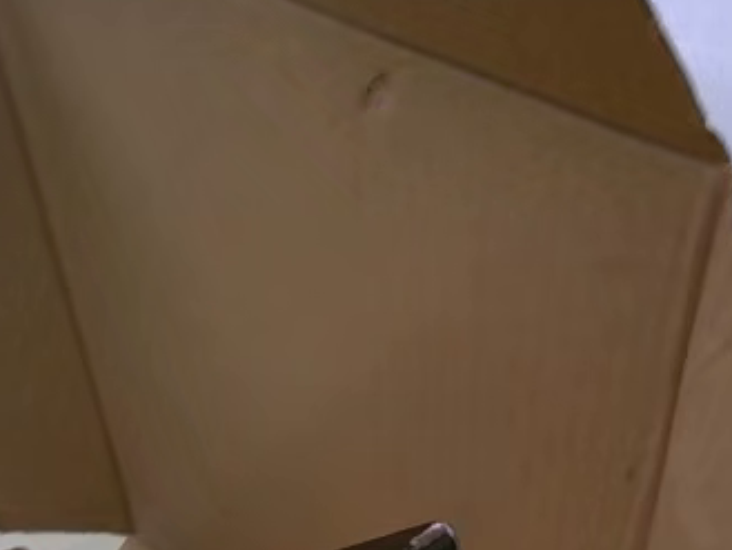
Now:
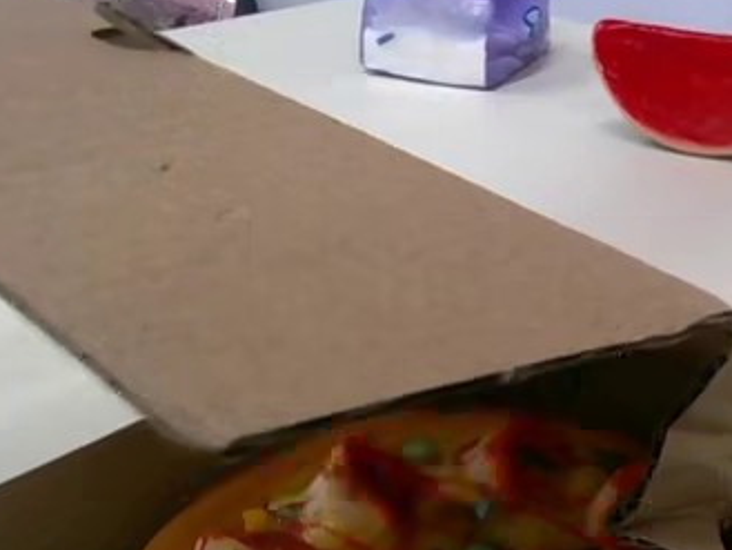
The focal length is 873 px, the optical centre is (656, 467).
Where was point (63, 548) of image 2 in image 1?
out of view
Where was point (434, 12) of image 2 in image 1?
hidden
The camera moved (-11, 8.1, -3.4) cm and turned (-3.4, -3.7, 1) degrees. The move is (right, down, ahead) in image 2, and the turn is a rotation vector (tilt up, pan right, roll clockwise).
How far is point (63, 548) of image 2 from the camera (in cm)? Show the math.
Match in image 1: out of view, so can't triangulate
Estimated depth ~ 21.7 cm
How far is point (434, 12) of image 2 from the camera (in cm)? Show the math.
Match in image 1: hidden, so can't triangulate
Estimated depth ~ 54.4 cm
